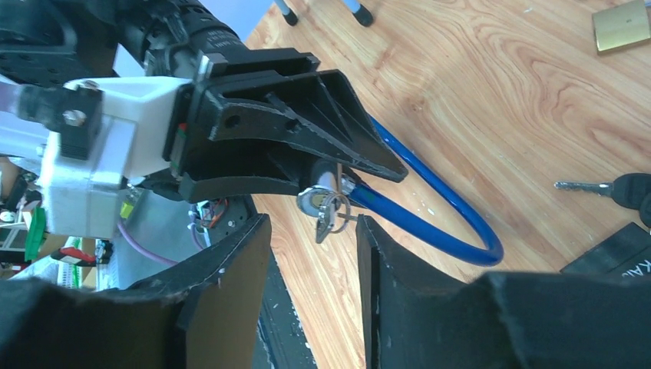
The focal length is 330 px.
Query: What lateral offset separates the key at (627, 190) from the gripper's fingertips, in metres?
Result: 0.229 m right.
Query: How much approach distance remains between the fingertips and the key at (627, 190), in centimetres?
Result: 6.8 cm.
